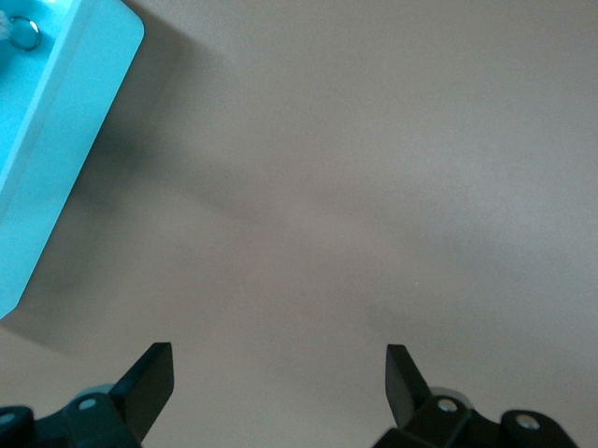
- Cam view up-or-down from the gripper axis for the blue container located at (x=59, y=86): up
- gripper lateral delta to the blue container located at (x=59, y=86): left: 134 mm
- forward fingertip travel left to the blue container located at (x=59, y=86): 62 mm
